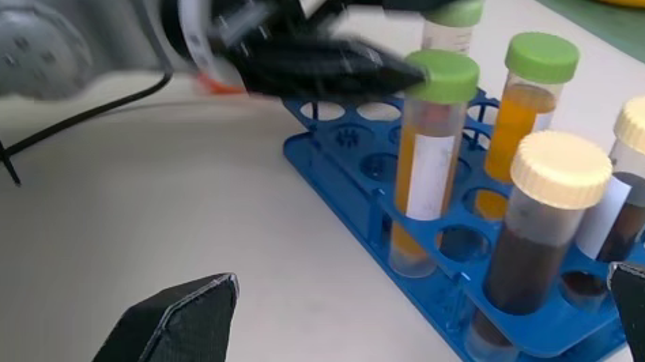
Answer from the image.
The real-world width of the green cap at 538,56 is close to 32 millimetres.
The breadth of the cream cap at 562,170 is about 32 millimetres.
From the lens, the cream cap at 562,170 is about 184 millimetres away.
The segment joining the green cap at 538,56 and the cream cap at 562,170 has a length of 94 millimetres.
